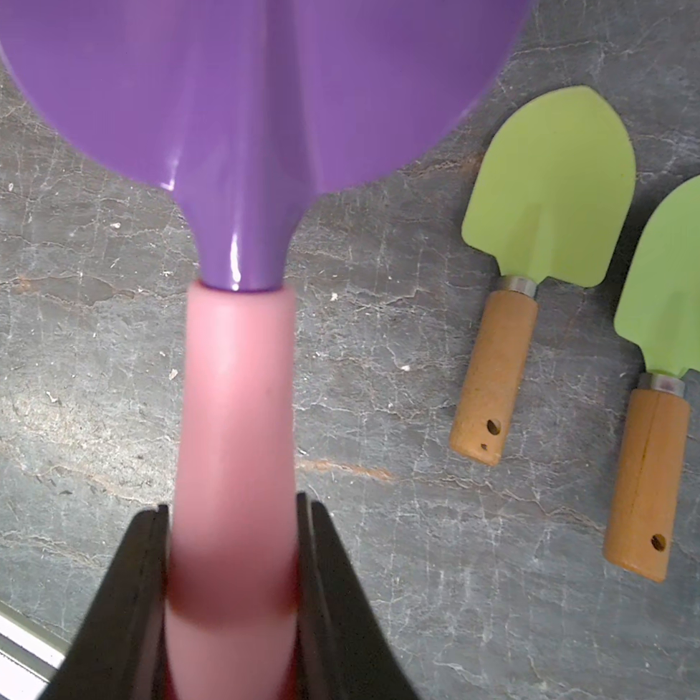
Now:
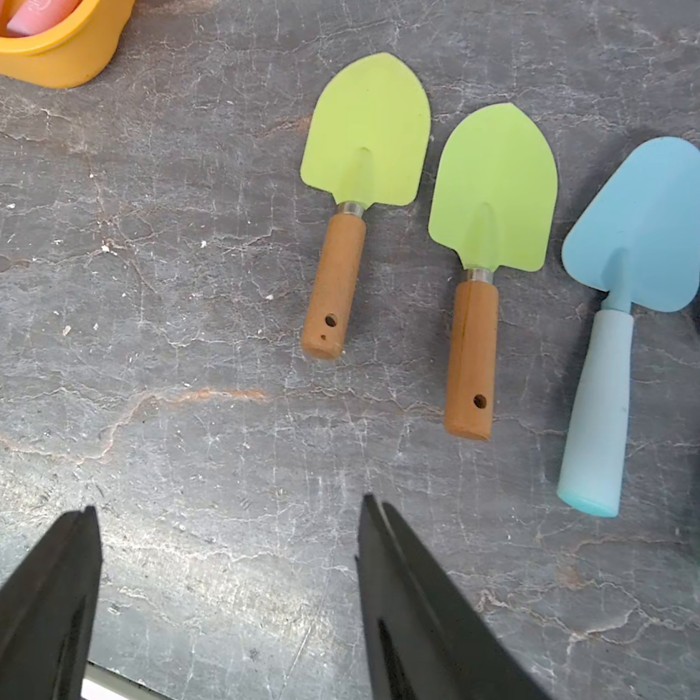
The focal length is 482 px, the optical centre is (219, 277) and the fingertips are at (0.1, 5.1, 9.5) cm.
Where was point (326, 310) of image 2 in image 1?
[488, 412]
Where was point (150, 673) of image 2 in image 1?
out of view
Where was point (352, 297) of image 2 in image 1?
[515, 396]
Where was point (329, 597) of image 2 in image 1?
[438, 693]
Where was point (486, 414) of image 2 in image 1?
[663, 557]
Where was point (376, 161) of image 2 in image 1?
[556, 225]
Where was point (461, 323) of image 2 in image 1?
[641, 441]
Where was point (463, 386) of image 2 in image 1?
[638, 518]
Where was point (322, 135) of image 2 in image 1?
[494, 189]
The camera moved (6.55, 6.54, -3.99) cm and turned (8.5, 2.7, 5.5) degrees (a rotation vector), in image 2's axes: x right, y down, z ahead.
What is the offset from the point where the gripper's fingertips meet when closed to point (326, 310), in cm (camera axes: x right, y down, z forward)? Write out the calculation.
In image 1: (488, 412)
Lens distortion: small
With the camera's turn undone = (488, 412) rotated by (-8.5, -2.7, -5.5) degrees = (487, 462)
Shift in x = 487 - 326 = 161 px
Pixels from centre = 487 - 219 = 268 px
Depth = (focal length * move right - pixels from centre * move ahead) / shift = (482 * 6.55 - 268 * (-3.99)) / 161 = (3157.1 - (-1069.32)) / 161 = 4226.42 / 161 = 26.3 cm
Right of the camera = (x - centre x) * depth / focal length = (326 - 219) * 26.3 / 482 = 5.8 cm
Down from the camera = (y - centre y) * depth / focal length = (310 - 277) * 26.3 / 482 = 1.8 cm
Offset = (right, down, depth) - fingertips = (5.8, 1.8, 26.3) - (0.1, 5.1, 9.5) = (5.7, -3.3, 16.8) cm
Between the fingers? no
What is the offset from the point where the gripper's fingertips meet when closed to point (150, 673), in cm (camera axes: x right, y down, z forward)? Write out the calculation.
In image 1: out of view, so can't triangulate
Depth ≈ 27.2 cm
Right of the camera ≈ -3.9 cm
Down from the camera ≈ 20.9 cm
Offset = (right, down, depth) - fingertips = (-3.9, 20.9, 27.2) - (0.1, 5.1, 9.5) = (-4.0, 15.8, 17.7) cm
Between the fingers? no
